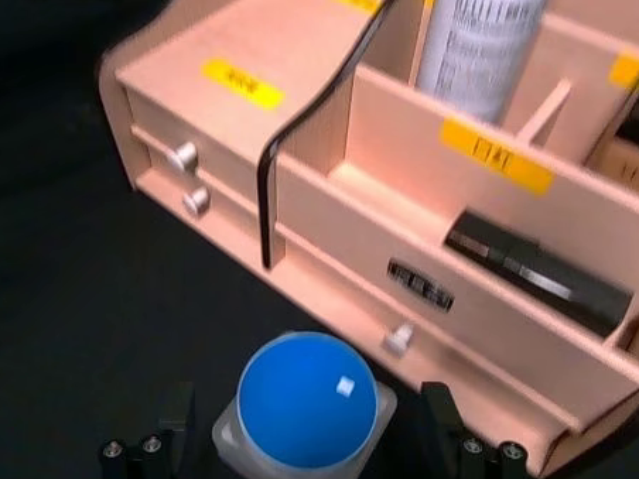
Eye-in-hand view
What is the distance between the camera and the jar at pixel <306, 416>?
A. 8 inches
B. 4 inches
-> A.
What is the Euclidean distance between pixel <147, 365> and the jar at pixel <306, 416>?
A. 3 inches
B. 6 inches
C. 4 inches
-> C.
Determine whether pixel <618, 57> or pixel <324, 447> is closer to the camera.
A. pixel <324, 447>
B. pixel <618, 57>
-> A.
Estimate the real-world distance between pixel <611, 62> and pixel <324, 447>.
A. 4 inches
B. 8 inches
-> B.
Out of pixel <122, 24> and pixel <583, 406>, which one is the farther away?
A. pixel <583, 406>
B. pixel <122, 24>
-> B.
